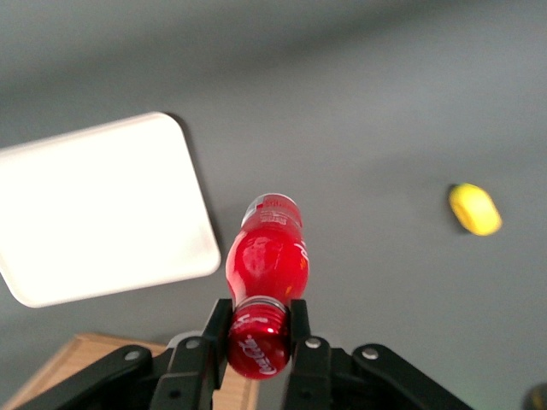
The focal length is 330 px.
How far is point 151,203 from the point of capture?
1.709 ft

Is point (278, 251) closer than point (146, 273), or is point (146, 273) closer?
point (278, 251)

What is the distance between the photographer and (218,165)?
0.502 meters

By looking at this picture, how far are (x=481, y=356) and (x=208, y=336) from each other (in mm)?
664

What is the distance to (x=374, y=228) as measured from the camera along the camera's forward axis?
0.527 metres

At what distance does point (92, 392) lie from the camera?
8.7 cm

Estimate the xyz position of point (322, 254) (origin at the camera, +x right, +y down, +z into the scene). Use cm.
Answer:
(7.4, 8.0, 54.2)

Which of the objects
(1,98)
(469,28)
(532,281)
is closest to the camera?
(469,28)

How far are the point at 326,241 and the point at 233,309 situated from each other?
39.6 centimetres

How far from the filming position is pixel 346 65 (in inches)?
17.99

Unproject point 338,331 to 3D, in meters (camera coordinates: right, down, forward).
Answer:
(0.108, 0.226, 0.587)

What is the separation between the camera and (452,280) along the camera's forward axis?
0.552 metres

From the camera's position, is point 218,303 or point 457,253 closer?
point 218,303

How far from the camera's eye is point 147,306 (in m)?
0.579

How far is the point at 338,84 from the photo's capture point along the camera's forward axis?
0.465 meters

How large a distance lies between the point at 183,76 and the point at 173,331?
436 millimetres

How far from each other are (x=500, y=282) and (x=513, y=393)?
246 millimetres

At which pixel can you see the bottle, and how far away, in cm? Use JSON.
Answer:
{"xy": [266, 257], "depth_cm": 17.1}
